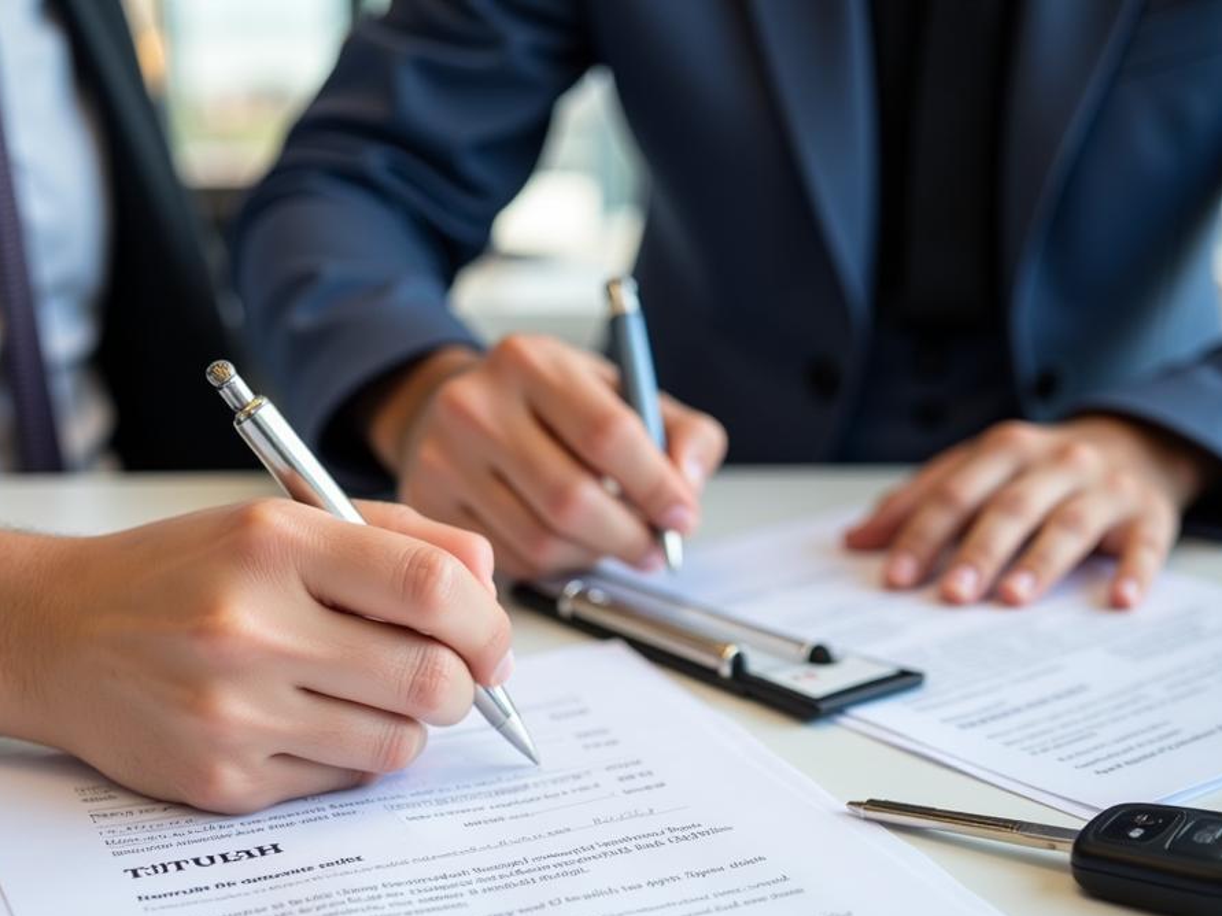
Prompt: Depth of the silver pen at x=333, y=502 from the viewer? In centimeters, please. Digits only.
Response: 56.4

